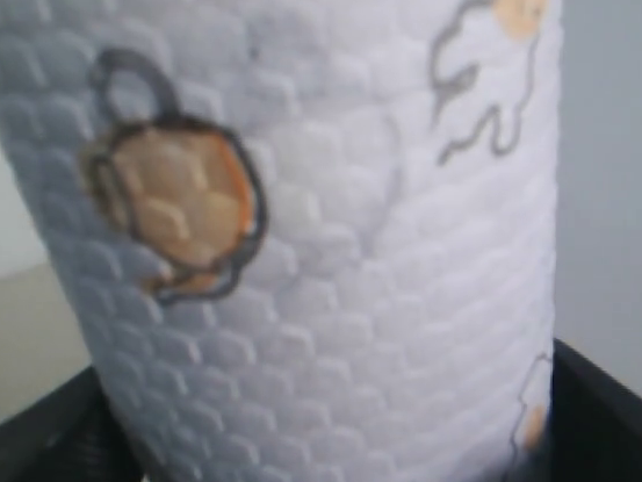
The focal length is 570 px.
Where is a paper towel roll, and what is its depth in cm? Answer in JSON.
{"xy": [363, 385], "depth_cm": 6.6}
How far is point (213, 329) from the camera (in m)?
0.062
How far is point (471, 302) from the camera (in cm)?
6.8
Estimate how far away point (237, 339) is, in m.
0.063
